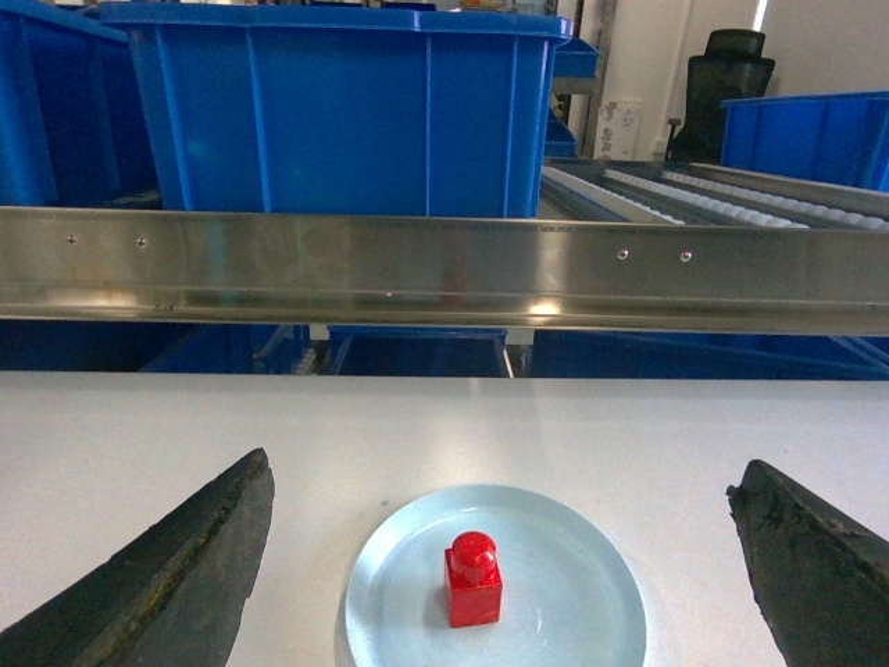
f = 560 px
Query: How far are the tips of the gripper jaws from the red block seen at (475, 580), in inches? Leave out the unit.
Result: 10.0
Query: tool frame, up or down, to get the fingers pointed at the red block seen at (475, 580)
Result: down
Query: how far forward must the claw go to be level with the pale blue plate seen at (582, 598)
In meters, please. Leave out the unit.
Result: 0.152
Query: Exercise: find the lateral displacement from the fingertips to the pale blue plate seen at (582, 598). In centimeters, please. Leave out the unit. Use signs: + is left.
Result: -7.0
